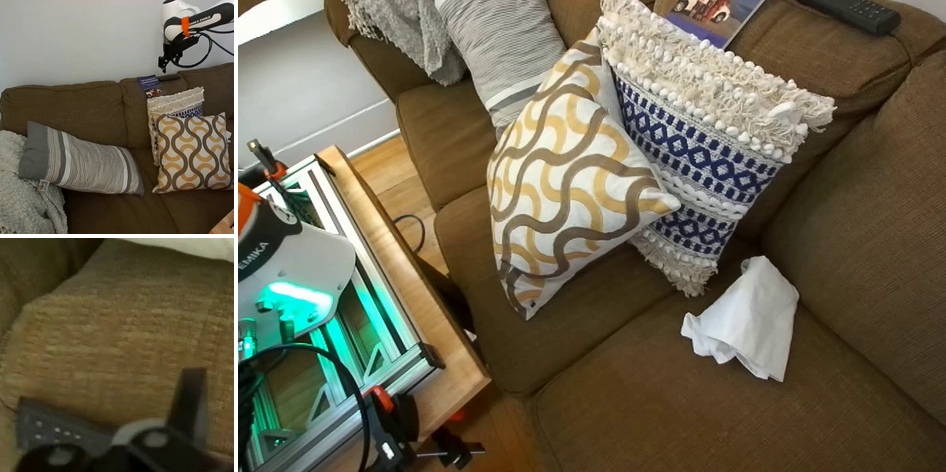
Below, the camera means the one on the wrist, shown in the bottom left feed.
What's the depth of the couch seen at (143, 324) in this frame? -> ~43.8cm
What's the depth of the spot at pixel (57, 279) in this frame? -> ~57.9cm
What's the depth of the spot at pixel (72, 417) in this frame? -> ~45.5cm
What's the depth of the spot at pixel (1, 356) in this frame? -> ~51.3cm
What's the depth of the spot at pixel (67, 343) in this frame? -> ~47.1cm
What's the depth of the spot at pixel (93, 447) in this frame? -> ~43.9cm
